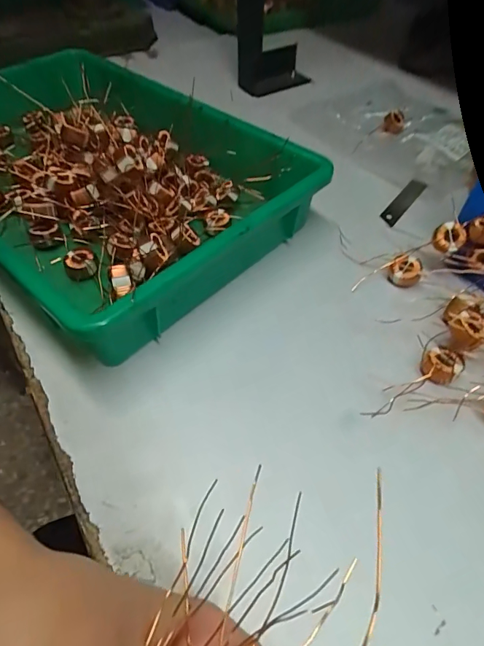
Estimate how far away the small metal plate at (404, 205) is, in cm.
41.0
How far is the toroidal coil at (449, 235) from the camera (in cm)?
32.1
